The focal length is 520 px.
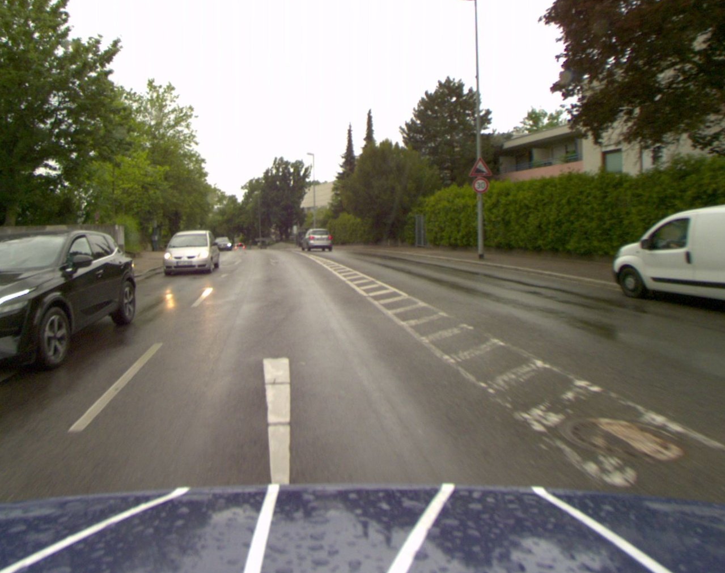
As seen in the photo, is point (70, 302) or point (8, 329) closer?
point (8, 329)

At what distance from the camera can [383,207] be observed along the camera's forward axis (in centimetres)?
3608

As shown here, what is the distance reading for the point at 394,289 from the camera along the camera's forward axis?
12.6 meters

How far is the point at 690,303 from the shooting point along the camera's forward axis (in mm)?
10769

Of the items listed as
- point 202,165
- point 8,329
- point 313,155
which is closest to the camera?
point 8,329

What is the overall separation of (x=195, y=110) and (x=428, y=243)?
27963 millimetres

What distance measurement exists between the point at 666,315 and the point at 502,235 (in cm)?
1320

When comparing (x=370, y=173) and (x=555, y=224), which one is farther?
(x=370, y=173)

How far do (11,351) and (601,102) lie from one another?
1790 cm

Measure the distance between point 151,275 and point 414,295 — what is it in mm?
11097

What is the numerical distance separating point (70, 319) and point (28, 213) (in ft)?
71.0

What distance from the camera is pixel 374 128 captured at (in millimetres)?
54732

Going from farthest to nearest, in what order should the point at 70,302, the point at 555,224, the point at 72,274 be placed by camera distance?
the point at 555,224 → the point at 72,274 → the point at 70,302

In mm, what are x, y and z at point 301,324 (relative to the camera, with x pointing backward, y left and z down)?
(-8407, 1053, 596)

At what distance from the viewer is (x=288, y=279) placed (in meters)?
15.2

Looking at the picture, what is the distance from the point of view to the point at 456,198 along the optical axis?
91.0 ft

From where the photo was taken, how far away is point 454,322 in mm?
8607

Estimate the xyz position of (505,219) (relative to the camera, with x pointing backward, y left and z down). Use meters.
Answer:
(-22.57, -5.69, -2.86)

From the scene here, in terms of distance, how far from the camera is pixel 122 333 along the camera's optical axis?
316 inches

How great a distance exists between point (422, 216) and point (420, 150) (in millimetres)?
9714

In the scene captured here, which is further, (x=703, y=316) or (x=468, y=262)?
(x=468, y=262)

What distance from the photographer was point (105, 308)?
706 cm

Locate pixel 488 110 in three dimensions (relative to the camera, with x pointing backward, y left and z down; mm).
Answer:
(-42809, -9855, -14368)
